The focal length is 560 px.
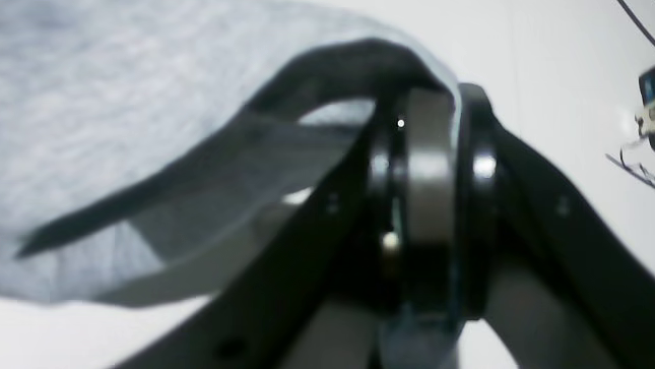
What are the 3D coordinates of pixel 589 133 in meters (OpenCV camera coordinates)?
(0.219, -0.042, 0.434)

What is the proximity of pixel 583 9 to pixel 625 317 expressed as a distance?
490 mm

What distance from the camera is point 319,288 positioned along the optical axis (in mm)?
70

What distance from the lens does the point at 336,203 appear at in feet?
0.283

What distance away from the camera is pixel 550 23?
1.484ft

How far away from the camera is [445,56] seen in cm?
41.3

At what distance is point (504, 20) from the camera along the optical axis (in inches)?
17.23

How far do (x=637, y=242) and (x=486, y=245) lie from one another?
1.314 feet

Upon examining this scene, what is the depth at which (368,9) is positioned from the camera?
404mm

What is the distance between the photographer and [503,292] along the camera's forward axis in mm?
88

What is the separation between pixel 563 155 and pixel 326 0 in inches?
8.60

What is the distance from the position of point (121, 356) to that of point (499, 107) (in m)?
0.293

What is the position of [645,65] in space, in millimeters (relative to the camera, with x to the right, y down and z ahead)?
(299, -112, 474)

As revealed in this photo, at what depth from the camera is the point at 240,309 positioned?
6.8cm

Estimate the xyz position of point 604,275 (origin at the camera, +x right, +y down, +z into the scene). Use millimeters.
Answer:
(34, 11, 64)

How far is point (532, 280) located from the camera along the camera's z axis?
0.247ft
